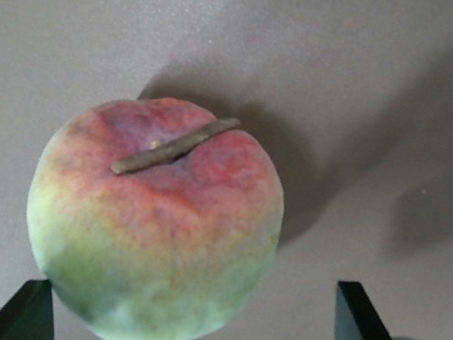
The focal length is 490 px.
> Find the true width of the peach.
~7.5 cm
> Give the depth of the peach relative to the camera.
~13.1 cm
